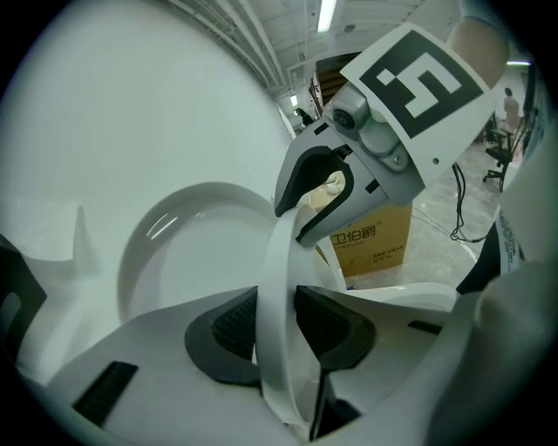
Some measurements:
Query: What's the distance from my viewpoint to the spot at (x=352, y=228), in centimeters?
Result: 66.4cm.
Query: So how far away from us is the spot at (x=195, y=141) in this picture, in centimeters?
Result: 37.3cm.
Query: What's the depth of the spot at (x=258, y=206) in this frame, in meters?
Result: 0.271m.
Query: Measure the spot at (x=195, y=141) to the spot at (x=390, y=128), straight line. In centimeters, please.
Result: 53.2cm.
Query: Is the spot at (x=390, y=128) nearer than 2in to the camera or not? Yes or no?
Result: No.
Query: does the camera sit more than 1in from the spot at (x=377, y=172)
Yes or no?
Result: Yes.
